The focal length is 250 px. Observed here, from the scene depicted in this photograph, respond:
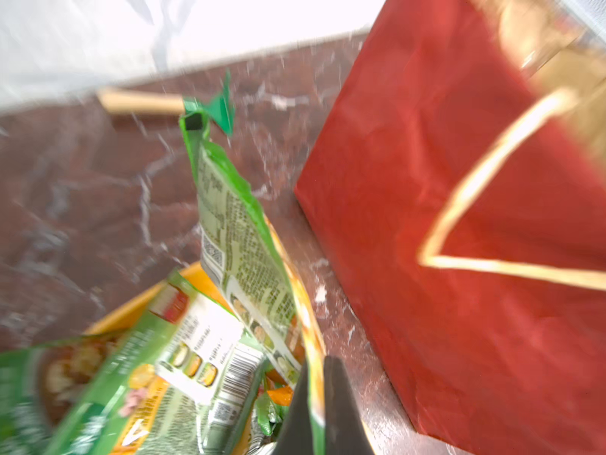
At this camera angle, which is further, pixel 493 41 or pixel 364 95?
pixel 364 95

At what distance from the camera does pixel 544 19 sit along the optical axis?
7.49 inches

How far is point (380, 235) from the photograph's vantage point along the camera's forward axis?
0.206 meters

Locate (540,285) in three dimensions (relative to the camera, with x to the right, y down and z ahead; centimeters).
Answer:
(12.3, 2.8, 12.2)

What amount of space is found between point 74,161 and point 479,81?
39.2 centimetres

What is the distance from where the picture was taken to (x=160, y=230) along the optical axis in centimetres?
30.1

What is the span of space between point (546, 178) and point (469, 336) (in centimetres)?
11.1

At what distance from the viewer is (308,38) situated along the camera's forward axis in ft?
1.654

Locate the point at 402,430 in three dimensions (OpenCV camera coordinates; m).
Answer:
(0.112, 0.213, 0.278)

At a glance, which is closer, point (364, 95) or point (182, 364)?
point (364, 95)

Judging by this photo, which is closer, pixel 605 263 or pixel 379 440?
pixel 605 263

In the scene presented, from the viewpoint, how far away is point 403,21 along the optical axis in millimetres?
144

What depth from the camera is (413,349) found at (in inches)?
9.20

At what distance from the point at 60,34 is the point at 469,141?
1.461 ft

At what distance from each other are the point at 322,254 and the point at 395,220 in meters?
0.165

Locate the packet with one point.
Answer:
(236, 237)

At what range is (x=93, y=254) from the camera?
278 millimetres

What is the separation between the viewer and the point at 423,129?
14.5 cm
